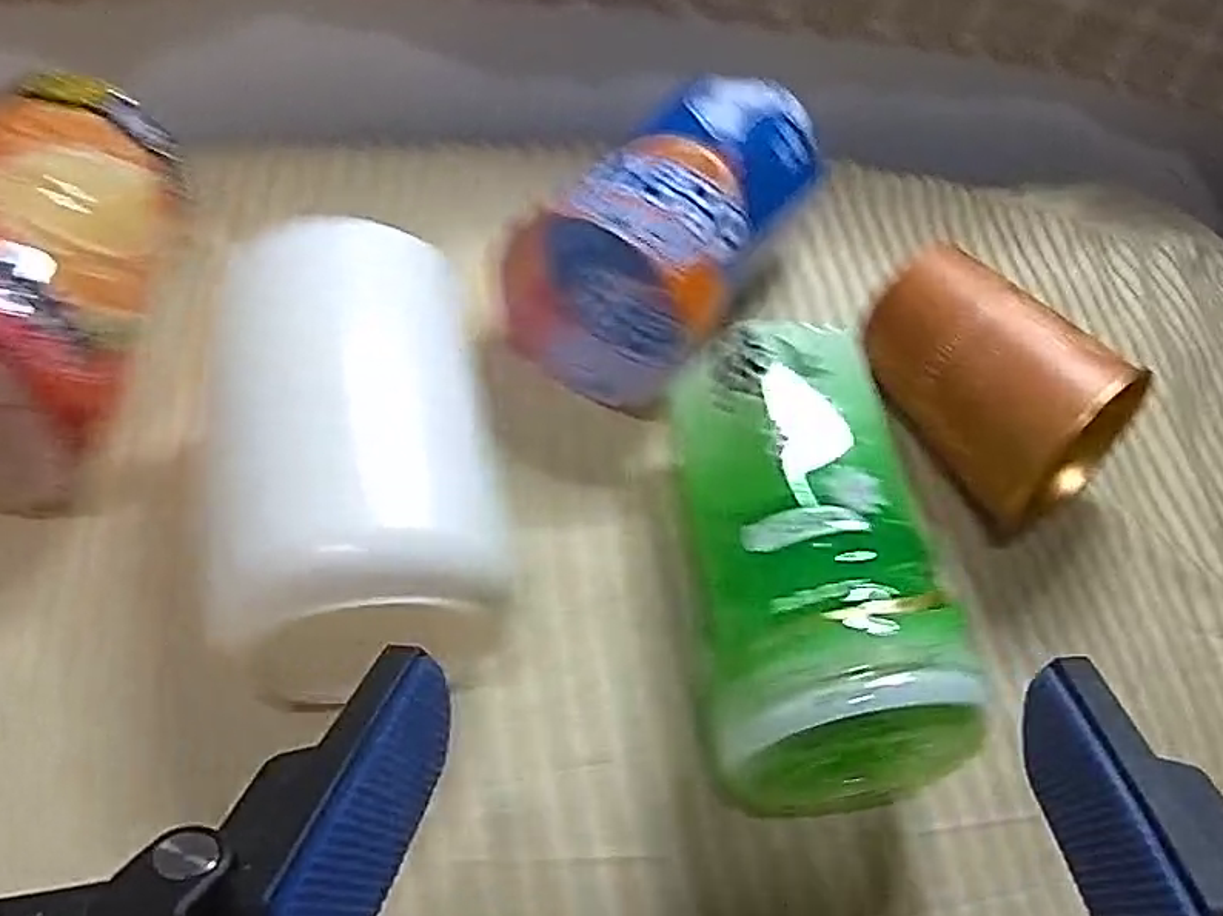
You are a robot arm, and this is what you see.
(1) Is the blue cup seen at (661, 242) slimmer than 3cm? (yes/no)
Solution: no
(2) Which is it in the photo: is the white cup seen at (345, 427) to the left or to the right of the blue cup seen at (661, 242)?
Solution: left
(3) So if the green cup seen at (815, 573) were to go to where the white cup seen at (345, 427) is, what's that move in the camera's left/right, up/down and forward/back?
Solution: 9.5cm left; 3.2cm up; 2.5cm back
(4) To bring the orange-red printed cup seen at (14, 311) to the blue cup seen at (661, 242), is the motion to the right or to the left in the image?
Solution: right
(5) To be at the blue cup seen at (661, 242), must the orange-red printed cup seen at (14, 311) go farther from the camera or closer to it?
Solution: farther
(6) To reach the blue cup seen at (661, 242) in this image, which way should the green cup seen at (815, 573) go vertically?
Solution: up
